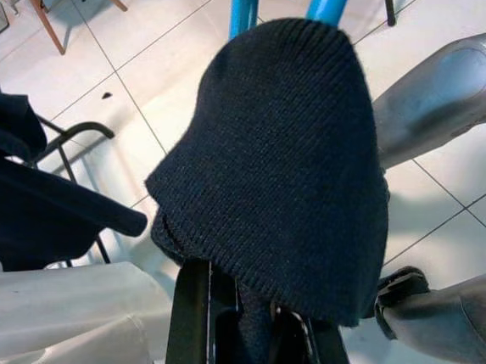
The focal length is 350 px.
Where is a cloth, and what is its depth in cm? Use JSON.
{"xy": [282, 170], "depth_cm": 6.8}
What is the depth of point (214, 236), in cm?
6.9
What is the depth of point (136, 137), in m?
1.196
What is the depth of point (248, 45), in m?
0.077
